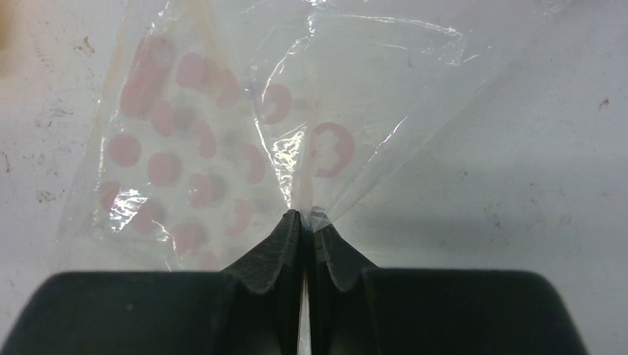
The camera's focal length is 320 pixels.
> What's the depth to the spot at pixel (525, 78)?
0.19 metres
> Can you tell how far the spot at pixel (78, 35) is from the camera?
0.26 metres
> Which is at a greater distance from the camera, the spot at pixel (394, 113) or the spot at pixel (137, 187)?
the spot at pixel (137, 187)
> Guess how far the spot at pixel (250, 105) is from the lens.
0.22 metres
